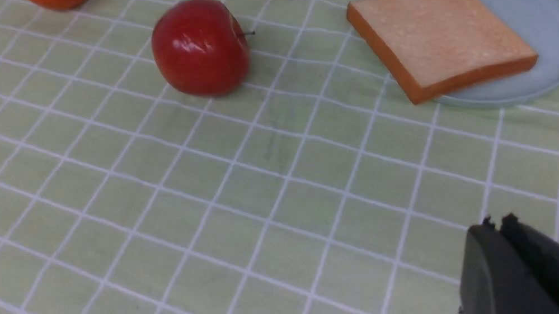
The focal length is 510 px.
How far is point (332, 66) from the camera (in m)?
0.461
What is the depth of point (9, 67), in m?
0.518
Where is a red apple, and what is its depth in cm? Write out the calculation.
Location: (200, 44)
Opposite edges: (188, 0), (212, 95)
Span in pixels = √((212 - 188)² + (95 - 0)²) = 98 px
True span ≈ 8.0 cm
Distance from the camera = focal length · true span / span in pixels = 510 · 8.0 / 98 = 41.6 cm
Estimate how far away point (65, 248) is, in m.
0.389
